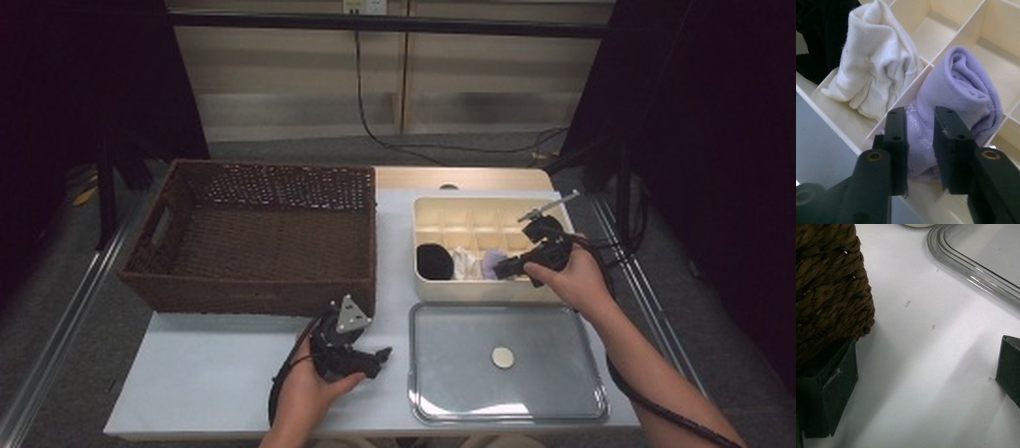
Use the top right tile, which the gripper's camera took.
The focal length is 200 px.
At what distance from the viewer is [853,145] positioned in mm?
97

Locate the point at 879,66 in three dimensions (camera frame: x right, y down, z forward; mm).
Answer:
(-17, -28, 123)

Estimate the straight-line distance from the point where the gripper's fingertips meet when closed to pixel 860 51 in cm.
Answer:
5.8

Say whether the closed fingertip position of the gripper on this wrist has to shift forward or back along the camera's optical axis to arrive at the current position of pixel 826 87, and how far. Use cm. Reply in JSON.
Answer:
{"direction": "forward", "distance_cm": 3.8}

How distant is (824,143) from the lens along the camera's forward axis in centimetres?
19.0

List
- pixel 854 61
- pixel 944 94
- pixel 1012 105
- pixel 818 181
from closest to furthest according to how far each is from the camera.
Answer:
pixel 944 94, pixel 854 61, pixel 1012 105, pixel 818 181

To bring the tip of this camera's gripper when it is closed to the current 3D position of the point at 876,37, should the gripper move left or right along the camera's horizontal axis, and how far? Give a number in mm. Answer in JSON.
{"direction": "left", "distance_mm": 24}

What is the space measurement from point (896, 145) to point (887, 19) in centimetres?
8.5

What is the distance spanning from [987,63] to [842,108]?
12.5cm

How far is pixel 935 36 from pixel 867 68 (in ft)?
0.274

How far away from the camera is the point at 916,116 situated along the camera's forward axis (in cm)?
11.6

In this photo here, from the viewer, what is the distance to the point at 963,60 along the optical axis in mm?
111

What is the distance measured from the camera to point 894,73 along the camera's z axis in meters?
0.129

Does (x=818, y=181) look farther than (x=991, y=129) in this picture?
Yes

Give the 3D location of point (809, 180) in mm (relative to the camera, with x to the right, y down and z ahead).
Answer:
(-91, 64, 184)

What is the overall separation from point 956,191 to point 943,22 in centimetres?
16.5

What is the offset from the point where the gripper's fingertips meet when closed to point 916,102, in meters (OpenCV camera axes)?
(0.000, -0.015, 0.024)

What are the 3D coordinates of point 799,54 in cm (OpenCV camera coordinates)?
(-8.7, -4.6, 15.8)

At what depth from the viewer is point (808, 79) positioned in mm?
153

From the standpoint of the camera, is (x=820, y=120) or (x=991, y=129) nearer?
(x=991, y=129)

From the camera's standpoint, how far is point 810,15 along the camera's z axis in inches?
5.27

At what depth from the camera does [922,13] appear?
191mm

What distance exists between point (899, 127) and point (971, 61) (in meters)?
0.058

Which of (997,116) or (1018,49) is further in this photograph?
(1018,49)

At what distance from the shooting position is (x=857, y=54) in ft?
0.402

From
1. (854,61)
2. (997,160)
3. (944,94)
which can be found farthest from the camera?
(854,61)

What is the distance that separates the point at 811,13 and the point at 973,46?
0.427 feet
